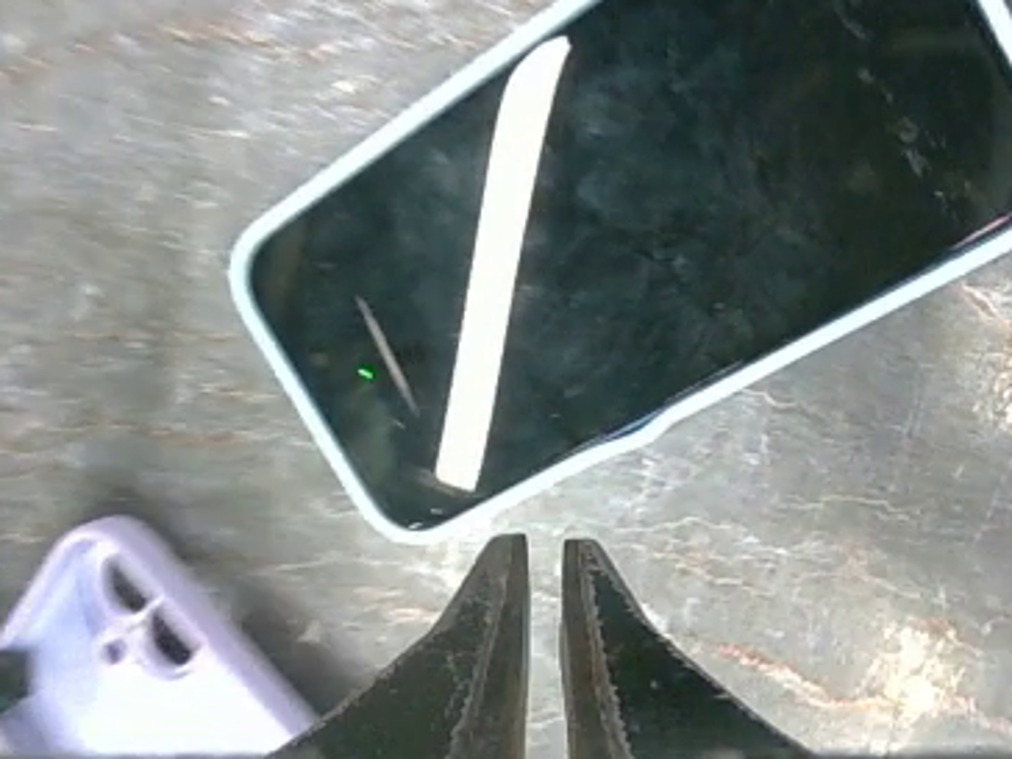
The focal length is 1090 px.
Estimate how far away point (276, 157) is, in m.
0.229
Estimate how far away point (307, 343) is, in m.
0.223
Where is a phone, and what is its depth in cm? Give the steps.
Position in the image: (782, 123)
Endpoints: (540, 15), (753, 380)
Size in the image = sqrt((753 - 540)^2 + (380 - 15)^2) = 423 px
Actual size: about 7.5 cm
Depth = focal length * actual size / size in the image = 1090 * 7.5 / 423 = 19.3 cm
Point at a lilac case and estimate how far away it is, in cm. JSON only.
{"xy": [140, 665], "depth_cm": 27.2}
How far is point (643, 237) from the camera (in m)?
0.197
